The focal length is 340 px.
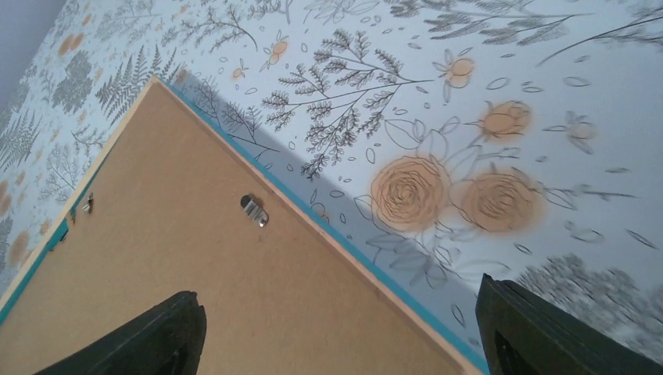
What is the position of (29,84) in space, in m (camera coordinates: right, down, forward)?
(-0.495, -0.172, 0.542)

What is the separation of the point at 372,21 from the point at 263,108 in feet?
0.304

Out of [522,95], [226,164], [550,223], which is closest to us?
[550,223]

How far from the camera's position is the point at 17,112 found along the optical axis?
52.6cm

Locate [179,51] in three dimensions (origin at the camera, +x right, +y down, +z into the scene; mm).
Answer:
(-150, -136, 326)

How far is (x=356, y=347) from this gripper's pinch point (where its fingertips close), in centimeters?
6.1

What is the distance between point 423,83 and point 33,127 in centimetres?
55.3

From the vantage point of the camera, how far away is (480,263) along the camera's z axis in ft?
0.459

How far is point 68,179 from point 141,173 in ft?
0.569

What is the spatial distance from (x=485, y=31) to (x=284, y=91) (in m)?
0.129

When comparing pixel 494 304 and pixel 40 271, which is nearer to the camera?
pixel 494 304

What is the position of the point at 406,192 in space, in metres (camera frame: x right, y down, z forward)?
(0.036, 0.001, 0.166)

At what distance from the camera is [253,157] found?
0.228 metres

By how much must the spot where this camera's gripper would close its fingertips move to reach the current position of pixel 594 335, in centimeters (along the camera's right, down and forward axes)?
(4.6, -0.8, -3.5)

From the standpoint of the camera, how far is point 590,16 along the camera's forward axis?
148mm

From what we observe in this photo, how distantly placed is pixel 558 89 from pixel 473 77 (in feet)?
0.124

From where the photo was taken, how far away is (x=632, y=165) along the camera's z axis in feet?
0.410

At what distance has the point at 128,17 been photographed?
420mm

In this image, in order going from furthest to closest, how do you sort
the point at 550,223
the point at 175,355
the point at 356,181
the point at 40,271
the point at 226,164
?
1. the point at 40,271
2. the point at 226,164
3. the point at 356,181
4. the point at 550,223
5. the point at 175,355

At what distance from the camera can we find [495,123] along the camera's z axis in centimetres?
15.5

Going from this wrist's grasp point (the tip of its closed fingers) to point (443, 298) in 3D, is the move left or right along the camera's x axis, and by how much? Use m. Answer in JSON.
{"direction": "right", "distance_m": 0.045}

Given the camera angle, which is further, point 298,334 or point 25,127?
point 25,127

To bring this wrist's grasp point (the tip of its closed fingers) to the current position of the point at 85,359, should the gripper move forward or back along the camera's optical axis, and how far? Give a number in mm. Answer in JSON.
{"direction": "back", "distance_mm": 39}

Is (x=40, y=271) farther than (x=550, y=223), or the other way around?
(x=40, y=271)

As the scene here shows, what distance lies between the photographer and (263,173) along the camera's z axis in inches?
7.73

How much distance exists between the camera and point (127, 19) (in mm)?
420

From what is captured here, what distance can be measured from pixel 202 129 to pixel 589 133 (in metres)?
0.220
